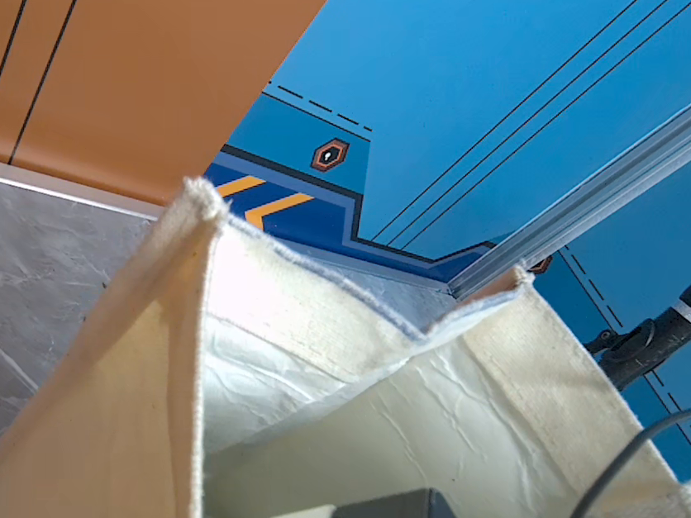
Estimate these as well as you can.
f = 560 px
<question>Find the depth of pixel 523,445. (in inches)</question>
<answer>~9.3 inches</answer>
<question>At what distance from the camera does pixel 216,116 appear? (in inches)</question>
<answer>~21.8 inches</answer>
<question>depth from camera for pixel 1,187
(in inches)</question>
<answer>~16.8 inches</answer>
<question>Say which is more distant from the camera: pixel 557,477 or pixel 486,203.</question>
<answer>Pixel 486,203</answer>
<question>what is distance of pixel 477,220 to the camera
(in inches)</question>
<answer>~38.7 inches</answer>
